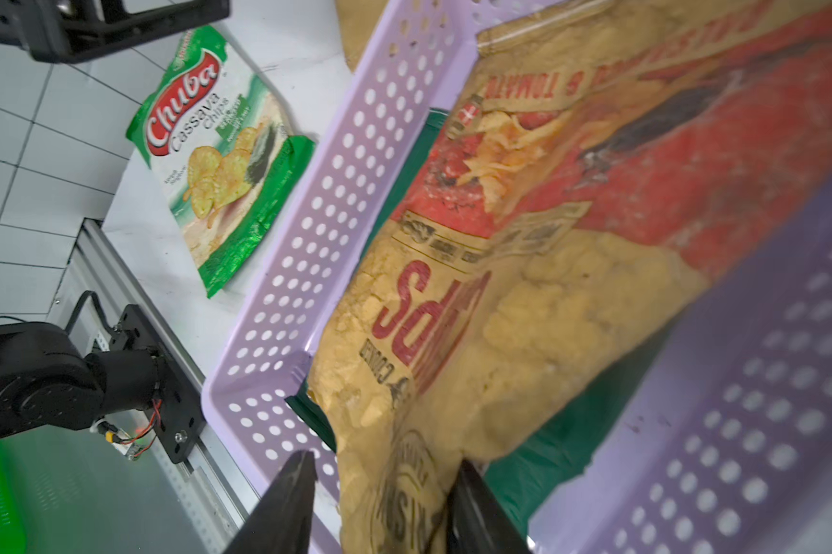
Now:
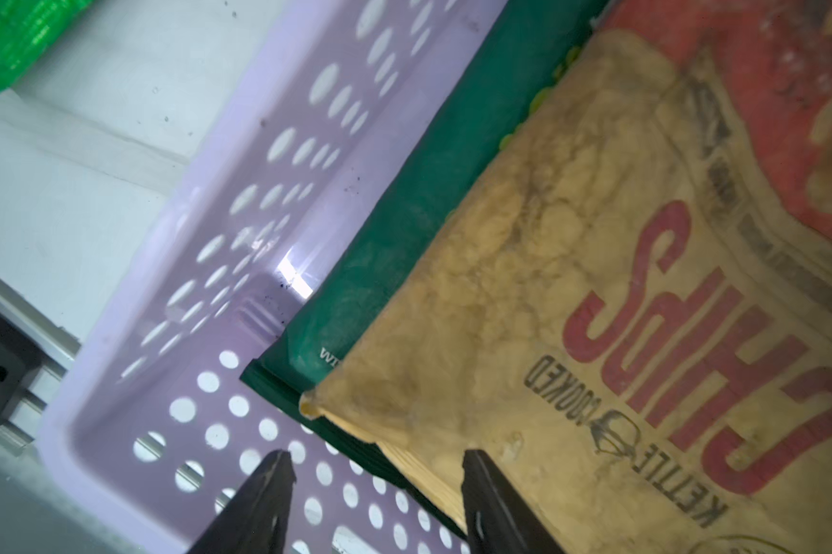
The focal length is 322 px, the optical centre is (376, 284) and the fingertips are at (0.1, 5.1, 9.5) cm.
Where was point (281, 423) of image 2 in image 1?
[296, 423]
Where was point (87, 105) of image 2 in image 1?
[244, 290]
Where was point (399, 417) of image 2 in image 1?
[324, 393]
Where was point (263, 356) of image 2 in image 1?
[297, 393]
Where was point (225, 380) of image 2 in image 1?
[275, 399]
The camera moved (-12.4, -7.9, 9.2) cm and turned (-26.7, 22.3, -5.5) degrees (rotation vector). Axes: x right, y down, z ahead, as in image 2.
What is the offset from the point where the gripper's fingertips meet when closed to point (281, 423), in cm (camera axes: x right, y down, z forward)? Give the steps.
Same point in image 1: (296, 423)
Lens distortion: small
With the camera's turn undone = (296, 423) rotated by (26.7, -22.3, 5.5) degrees = (145, 259)
Parallax in y = 259 - 423 = -164 px
Pixels from centre = 259 - 284 = -25 px
Depth = (focal length * move down - pixels from centre * move ahead) / parallax = (322 * (-7.9) - (-25) * 9.2) / (-164) = (-2543.8 - (-230)) / (-164) = -2313.8 / (-164) = 14.1 cm
Right of the camera: about -4.2 cm
Down from the camera: about 5.7 cm
From the fingertips = (right, down, depth) - fingertips = (-4.2, 5.7, 14.1) - (0.1, 5.1, 9.5) = (-4.3, 0.6, 4.6) cm
Between the fingers? no
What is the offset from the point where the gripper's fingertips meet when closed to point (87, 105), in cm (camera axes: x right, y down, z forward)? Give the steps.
Same point in image 1: (244, 290)
Lens distortion: small
With the camera's turn undone = (244, 290) rotated by (26.7, -22.3, 5.5) degrees = (28, 73)
Parallax in x = 28 - 87 = -59 px
Pixels from centre = 28 - 376 = -348 px
Depth = (focal length * move right - pixels from centre * move ahead) / parallax = (322 * (-12.4) - (-348) * 9.2) / (-59) = (-3992.8 - (-3201.6)) / (-59) = -791.2 / (-59) = 13.4 cm
Right of the camera: about -12.1 cm
Down from the camera: about -7.0 cm
From the fingertips = (right, down, depth) - fingertips = (-12.1, -7.0, 13.4) - (0.1, 5.1, 9.5) = (-12.2, -12.1, 3.9) cm
Between the fingers? no
